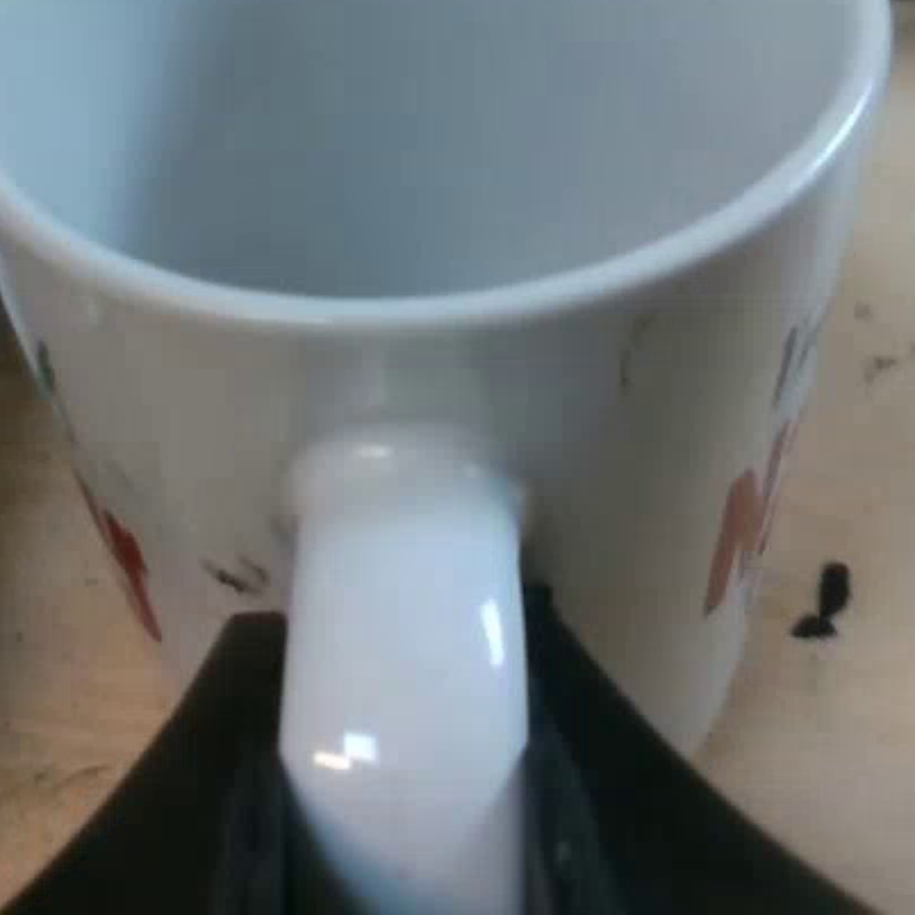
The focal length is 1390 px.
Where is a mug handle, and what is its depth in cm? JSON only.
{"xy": [401, 743], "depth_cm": 8.6}
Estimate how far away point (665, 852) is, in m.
0.073
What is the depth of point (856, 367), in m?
0.219
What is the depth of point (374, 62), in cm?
16.3
